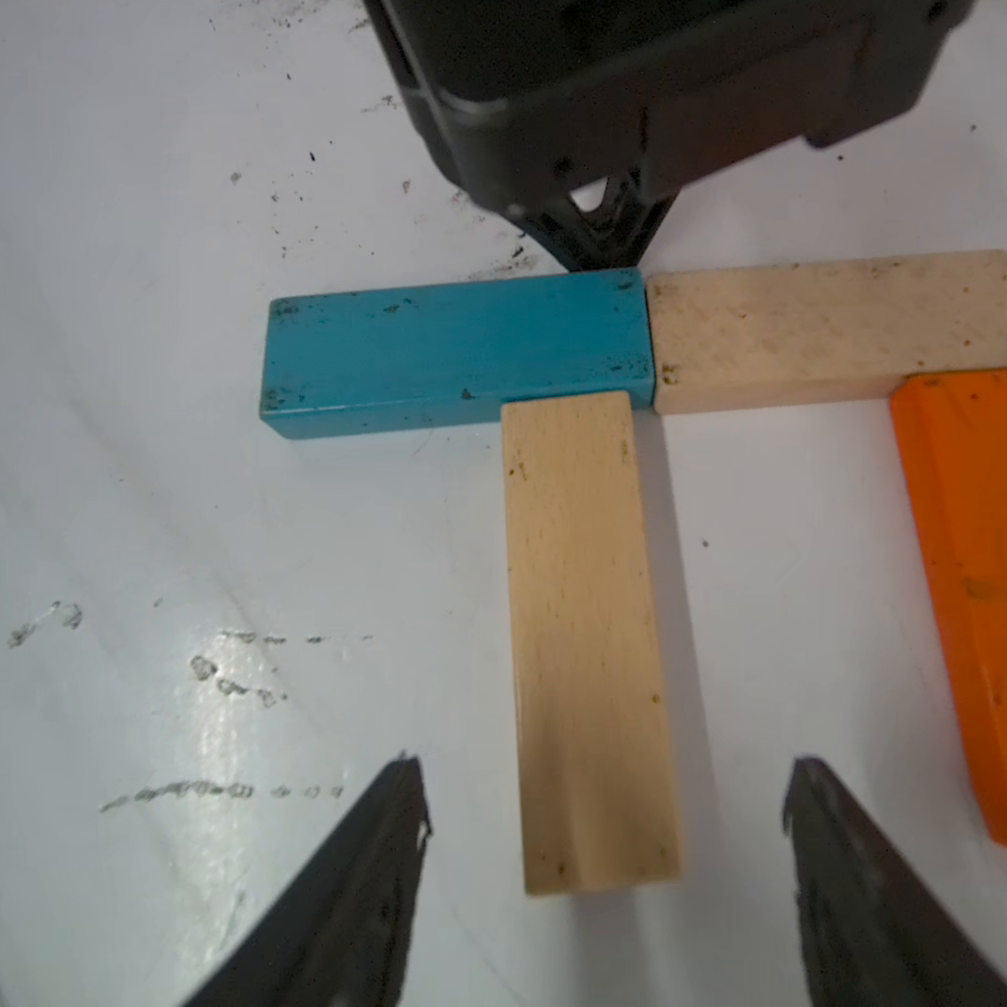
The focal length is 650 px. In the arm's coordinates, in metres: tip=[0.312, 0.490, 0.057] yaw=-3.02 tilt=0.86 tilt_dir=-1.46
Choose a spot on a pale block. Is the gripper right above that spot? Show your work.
Pale block: pixel (591, 641)
Going straight down, the gripper lands at: (600, 788)
Error right in the image ≈ -0.002 m
Error up in the image ≈ 0.023 m
Image right, in the arm's axes = (cos(yaw), sin(yaw)) = (cos(-3.02), sin(-3.02)) = (-0.993, -0.121)
Image up, in the arm's axes = (-sin(yaw), cos(yaw)) = (0.121, -0.993)
Move = error right · image right + error up · image up = -0.002 · (-0.993, -0.121) + 0.023 · (0.121, -0.993) = (0.005, -0.023) m
Target = tip + move = (0.312, 0.490) + (0.005, -0.023) = (0.317, 0.467) m
Distance to move = √(0.005² + (-0.023)²) = 0.024 m
Lined up (within 0.02 m)? 0.024 ≥ 0.02, so no
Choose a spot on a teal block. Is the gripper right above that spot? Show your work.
Teal block: pixel (450, 352)
Going straight down, the gripper lands at: (600, 788)
Error right in the image ≈ -0.035 m
Error up in the image ≈ 0.083 m
Image right, in the arm's axes = (cos(yaw), sin(yaw)) = (cos(-3.02), sin(-3.02)) = (-0.993, -0.121)
Image up, in the arm's axes = (-sin(yaw), cos(yaw)) = (0.121, -0.993)
Move = error right · image right + error up · image up = -0.035 · (-0.993, -0.121) + 0.083 · (0.121, -0.993) = (0.045, -0.078) m
Target = tip + move = (0.312, 0.490) + (0.045, -0.078) = (0.357, 0.412) m
Distance to move = √(0.045² + (-0.078)²) = 0.090 m
Lined up (within 0.02 m)? 0.090 ≥ 0.02, so no
